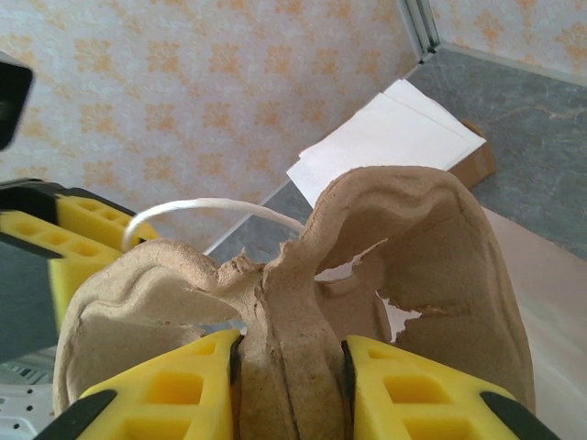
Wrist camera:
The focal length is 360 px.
1. How far would I have to move to get from point (527, 159) to point (101, 300) in a straight line, in m? A rough figure will do. Tell me briefly.
About 0.49m apart.
2. How far would I have to move to get from point (260, 229) to point (2, 192) in a straight line, in m? A rough figure will do. Tell me briefly.
About 0.49m apart.
3. How far would I have to move to get from point (1, 274) to point (228, 138) in a straight line, in m? A rough figure will do. Tell me briefly.
About 0.56m apart.
